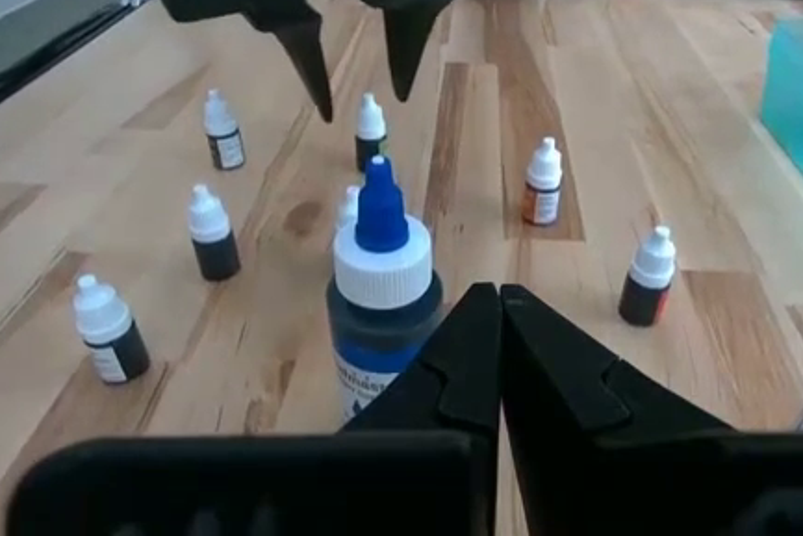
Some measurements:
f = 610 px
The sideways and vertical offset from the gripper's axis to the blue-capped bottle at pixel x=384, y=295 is 2.7 cm left and 2.5 cm down.
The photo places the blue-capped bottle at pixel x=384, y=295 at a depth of 16.4 cm.
